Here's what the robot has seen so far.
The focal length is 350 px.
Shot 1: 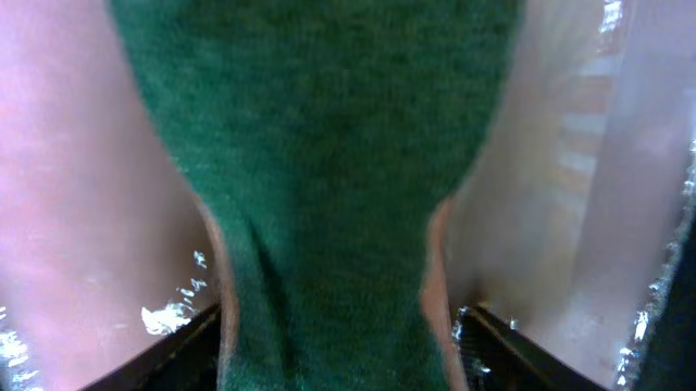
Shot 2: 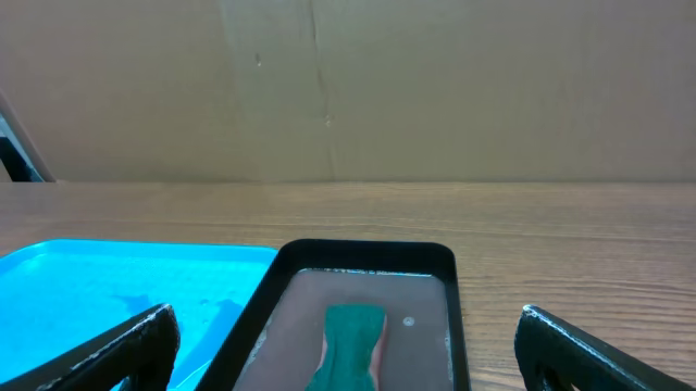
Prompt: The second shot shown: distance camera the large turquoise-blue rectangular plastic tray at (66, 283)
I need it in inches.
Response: 17.2 inches.

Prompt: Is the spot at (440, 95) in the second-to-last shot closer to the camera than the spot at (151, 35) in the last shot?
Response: Yes.

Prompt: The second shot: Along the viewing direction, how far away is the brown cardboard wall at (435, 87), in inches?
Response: 21.4 inches.

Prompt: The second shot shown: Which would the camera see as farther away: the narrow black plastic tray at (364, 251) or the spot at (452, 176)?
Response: The spot at (452, 176).

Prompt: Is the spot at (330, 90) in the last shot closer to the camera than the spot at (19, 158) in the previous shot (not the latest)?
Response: No.

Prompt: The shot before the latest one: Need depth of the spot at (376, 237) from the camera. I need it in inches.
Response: 3.2 inches.

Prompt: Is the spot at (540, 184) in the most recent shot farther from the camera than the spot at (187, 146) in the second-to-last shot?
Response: Yes.

